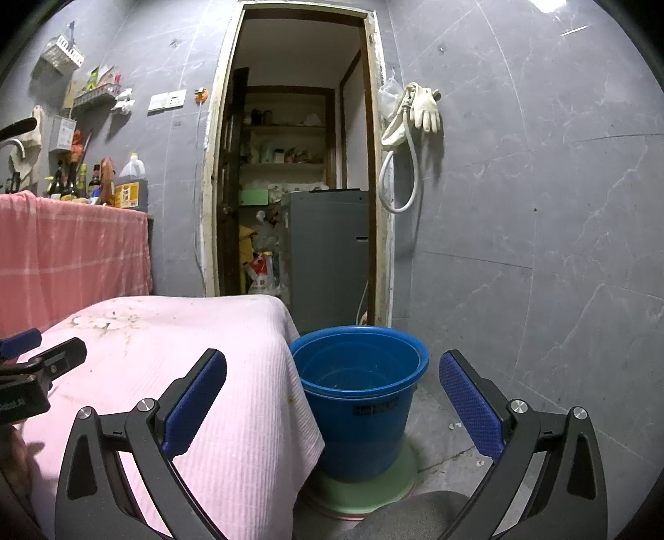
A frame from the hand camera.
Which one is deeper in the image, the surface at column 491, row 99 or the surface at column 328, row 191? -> It's the surface at column 328, row 191.
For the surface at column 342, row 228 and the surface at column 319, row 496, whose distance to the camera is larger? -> It's the surface at column 342, row 228.
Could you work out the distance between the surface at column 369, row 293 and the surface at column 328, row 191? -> approx 580 millimetres
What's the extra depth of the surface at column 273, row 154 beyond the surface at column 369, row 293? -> 869 millimetres.
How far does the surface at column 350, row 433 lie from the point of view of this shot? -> Around 359 millimetres.
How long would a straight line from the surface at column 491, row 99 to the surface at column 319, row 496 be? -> approx 1090 millimetres
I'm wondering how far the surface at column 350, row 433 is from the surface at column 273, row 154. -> Best guess: 2228 millimetres.
